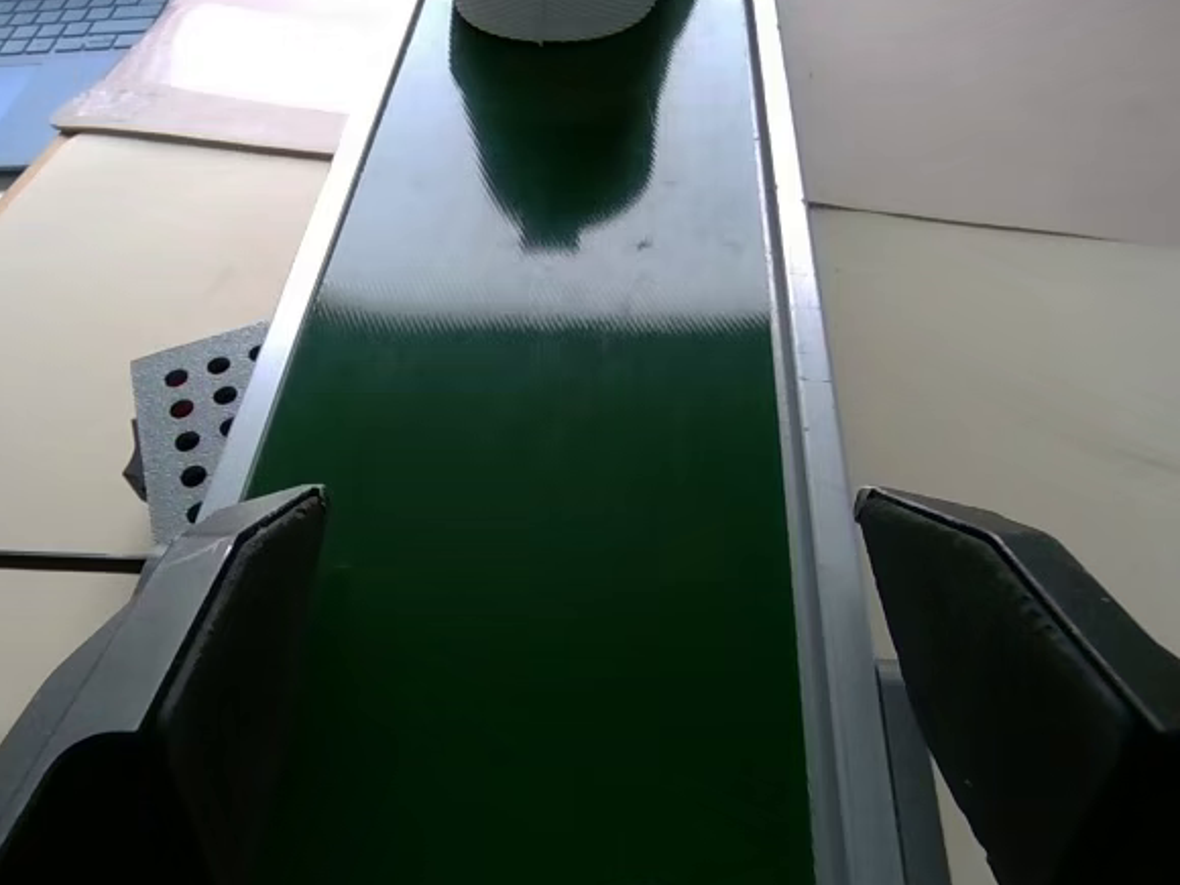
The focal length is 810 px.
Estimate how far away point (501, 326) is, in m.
0.130
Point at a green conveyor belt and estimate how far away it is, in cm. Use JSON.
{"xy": [550, 723], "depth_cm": 9.5}
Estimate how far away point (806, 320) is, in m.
0.125
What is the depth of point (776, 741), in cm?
9.2
